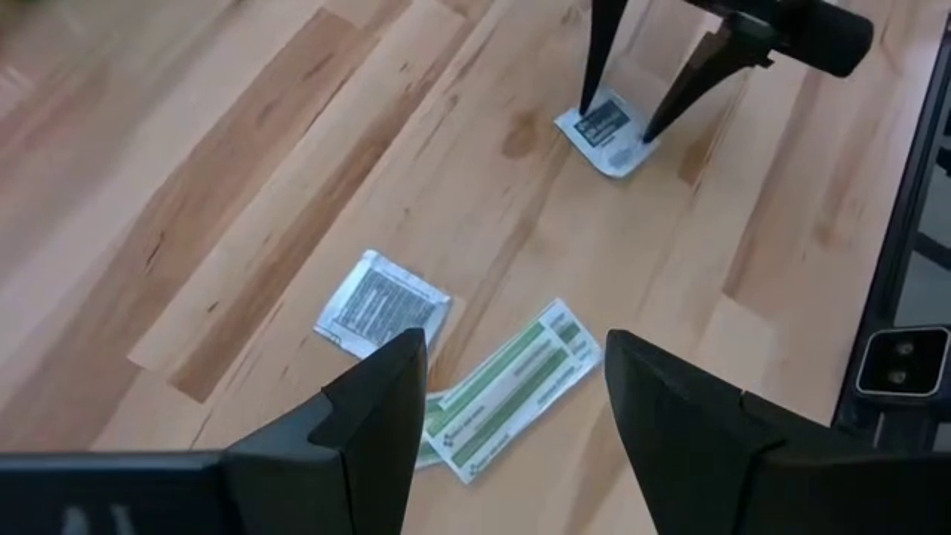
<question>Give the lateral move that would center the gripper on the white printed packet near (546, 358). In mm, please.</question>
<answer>Roughly 27 mm right.</answer>
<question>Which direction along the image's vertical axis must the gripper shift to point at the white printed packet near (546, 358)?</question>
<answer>Should be down.</answer>
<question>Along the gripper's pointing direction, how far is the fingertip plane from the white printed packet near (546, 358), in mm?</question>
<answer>The white printed packet near (546, 358) is 139 mm ahead.</answer>
